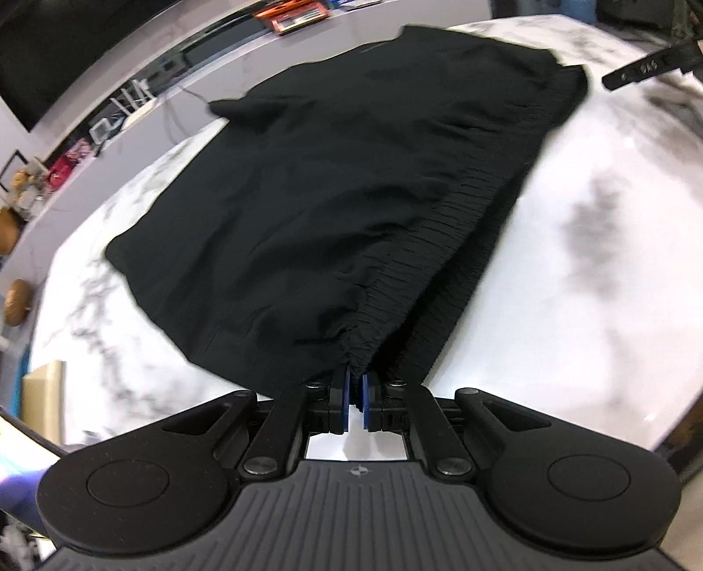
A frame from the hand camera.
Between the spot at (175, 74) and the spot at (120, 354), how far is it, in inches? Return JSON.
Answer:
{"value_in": 60.7}
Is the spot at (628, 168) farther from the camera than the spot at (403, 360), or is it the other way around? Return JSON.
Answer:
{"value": "spot at (628, 168)"}
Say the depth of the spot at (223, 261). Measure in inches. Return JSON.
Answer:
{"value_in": 9.2}
